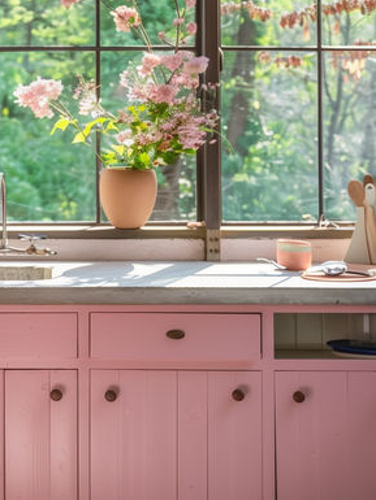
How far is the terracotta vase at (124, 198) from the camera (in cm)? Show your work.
Endpoints: (128, 168), (128, 230)
True span ≈ 23.4 cm
Span in pixels = 230 − 168 = 62 px
Focal length ≈ 1080 px
Distance = focal length × true span ÷ span in pixels = 1080 × 23.4 ÷ 62 = 407.6 cm
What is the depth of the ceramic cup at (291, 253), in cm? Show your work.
Endpoints: (275, 255), (312, 255)
True span ≈ 13.1 cm
Span in pixels = 312 − 275 = 37 px
Distance = focal length × true span ÷ span in pixels = 1080 × 13.1 ÷ 37 = 382.4 cm
